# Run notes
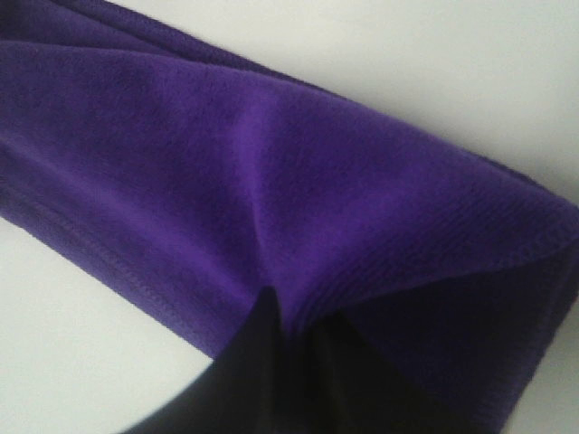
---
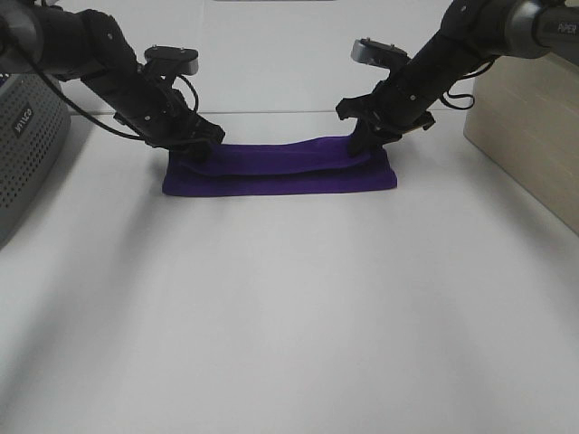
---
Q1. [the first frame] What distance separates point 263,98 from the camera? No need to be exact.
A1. Approximately 148 mm.

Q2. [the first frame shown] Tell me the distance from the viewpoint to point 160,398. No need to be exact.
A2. Close to 189 mm.

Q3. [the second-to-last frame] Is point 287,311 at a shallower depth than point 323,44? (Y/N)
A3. Y.

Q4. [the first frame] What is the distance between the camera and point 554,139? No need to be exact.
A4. I'd estimate 136 mm.

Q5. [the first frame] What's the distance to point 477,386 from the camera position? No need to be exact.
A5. Its depth is about 130 mm.

